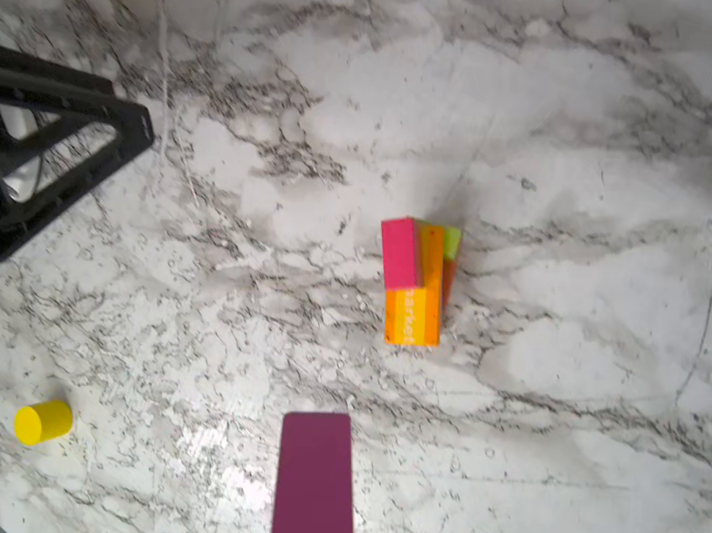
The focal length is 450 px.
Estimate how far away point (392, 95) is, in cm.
29.1
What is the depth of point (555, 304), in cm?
26.6
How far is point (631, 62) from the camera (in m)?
0.249
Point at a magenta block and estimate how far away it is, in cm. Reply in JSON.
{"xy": [314, 494], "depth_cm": 8.6}
